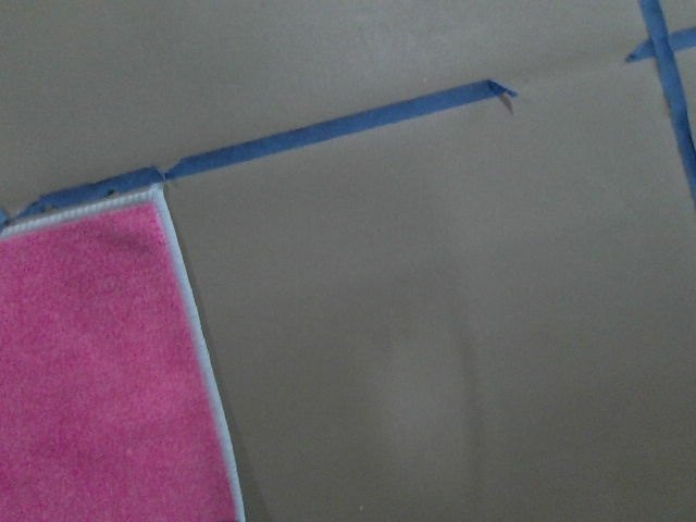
The camera sees the spot at <618, 359> at a depth of 0.259 meters.
The distance from the camera to the spot at <498, 275> is 0.263 meters.
The camera sees the spot at <308, 445> at a depth of 0.264 meters.
The distance from the camera to the spot at <59, 264> is 0.270 meters.
In camera coordinates, the spot at <381, 476> has a depth of 0.261 meters.
From the lens, the spot at <642, 297> is about 0.260 meters away.
The estimated depth of the spot at <556, 183> from the camera is 0.263 meters.
